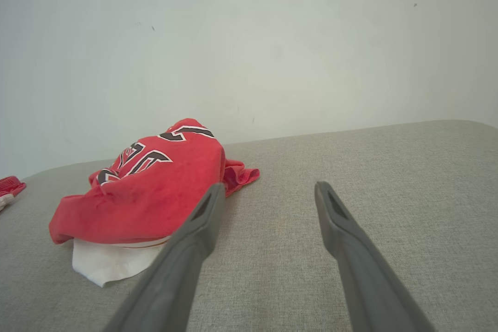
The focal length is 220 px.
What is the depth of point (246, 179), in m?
0.297
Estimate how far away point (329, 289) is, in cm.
17.5
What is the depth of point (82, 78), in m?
0.568
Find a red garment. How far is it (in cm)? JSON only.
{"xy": [137, 204], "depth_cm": 18.6}
